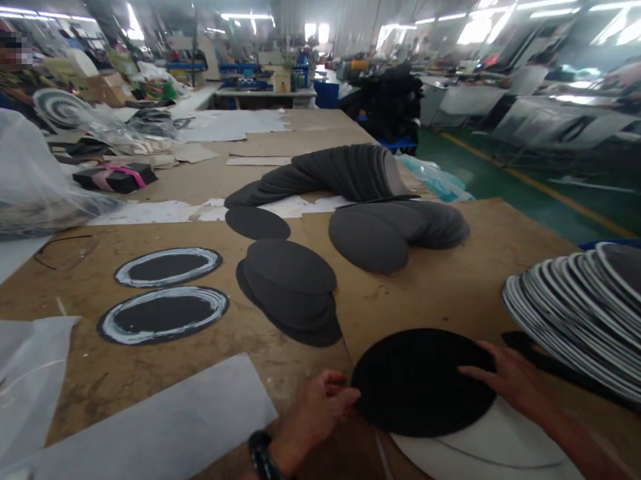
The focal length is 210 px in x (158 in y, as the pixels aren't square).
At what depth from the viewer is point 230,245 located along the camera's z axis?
0.550m

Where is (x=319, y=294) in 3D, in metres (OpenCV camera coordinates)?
(-0.005, 0.151, 0.448)

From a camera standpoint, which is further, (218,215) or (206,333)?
(218,215)

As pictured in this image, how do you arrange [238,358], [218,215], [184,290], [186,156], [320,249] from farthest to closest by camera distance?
[186,156] → [218,215] → [320,249] → [184,290] → [238,358]

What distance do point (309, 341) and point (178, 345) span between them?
24.2 cm

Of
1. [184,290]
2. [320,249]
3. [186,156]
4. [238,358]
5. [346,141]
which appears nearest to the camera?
[238,358]

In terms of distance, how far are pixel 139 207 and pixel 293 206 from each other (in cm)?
50.7

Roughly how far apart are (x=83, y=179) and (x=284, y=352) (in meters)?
0.955

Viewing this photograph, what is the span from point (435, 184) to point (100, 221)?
2.033 meters

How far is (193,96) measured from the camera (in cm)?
173.1

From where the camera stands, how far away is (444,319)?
1.533ft

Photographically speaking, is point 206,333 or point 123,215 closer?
point 206,333

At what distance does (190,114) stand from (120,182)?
1.137 m

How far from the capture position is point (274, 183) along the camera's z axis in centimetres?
71.1

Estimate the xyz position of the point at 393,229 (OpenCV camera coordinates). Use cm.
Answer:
(15.9, -3.3, 49.4)

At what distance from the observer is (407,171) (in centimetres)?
92.7

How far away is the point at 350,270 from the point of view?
20.50 inches

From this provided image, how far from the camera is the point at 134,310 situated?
0.391m

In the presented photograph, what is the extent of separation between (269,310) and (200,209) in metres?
0.498

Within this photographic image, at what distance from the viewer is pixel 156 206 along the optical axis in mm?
644

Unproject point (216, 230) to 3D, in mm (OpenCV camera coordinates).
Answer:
(-309, -38, 593)

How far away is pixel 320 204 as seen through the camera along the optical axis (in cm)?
71.6

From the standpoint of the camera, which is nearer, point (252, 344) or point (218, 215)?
point (252, 344)
